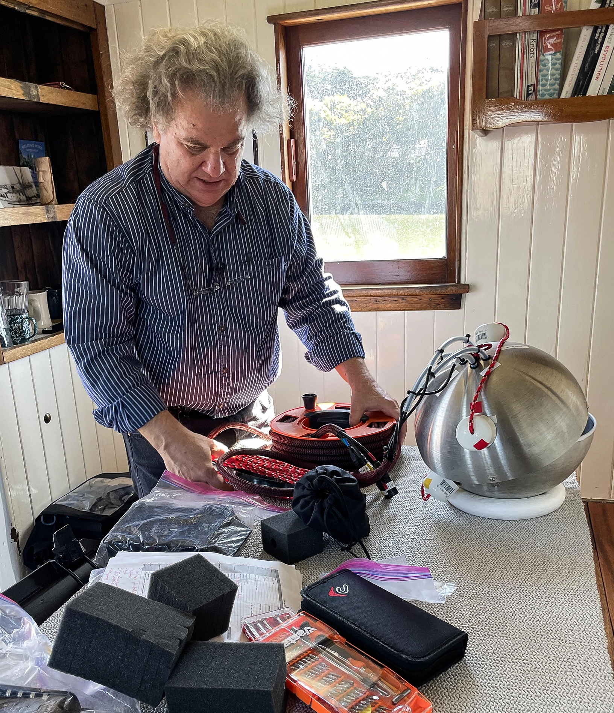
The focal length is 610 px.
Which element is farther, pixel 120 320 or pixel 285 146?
pixel 285 146

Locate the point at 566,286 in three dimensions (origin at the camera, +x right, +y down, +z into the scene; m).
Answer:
(0.93, -0.25, 2.19)

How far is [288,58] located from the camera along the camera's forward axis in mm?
2311

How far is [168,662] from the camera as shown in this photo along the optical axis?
2.00ft

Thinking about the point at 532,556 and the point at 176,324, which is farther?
the point at 176,324

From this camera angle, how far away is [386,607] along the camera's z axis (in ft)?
2.40

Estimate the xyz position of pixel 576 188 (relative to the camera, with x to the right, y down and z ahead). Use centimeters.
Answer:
(92, -58, 209)

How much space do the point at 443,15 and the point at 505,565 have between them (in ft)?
6.44

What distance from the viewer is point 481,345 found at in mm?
1053

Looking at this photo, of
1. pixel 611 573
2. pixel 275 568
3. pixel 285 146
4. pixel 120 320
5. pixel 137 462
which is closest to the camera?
pixel 275 568

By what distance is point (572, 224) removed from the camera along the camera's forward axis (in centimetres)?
212

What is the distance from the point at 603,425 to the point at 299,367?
117 cm

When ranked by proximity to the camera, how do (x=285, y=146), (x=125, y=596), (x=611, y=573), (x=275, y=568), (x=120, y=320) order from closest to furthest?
(x=125, y=596), (x=275, y=568), (x=120, y=320), (x=611, y=573), (x=285, y=146)

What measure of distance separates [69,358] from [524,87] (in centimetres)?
187

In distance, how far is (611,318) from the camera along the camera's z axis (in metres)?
2.17

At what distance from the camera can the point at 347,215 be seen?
2420mm

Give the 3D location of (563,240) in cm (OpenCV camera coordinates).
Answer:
(90, -41, 215)

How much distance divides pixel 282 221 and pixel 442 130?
112cm

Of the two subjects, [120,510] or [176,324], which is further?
[120,510]

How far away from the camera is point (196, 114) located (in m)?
1.14

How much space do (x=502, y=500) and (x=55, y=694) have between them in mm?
697

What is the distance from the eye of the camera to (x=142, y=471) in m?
1.49

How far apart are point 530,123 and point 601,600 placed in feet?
5.53
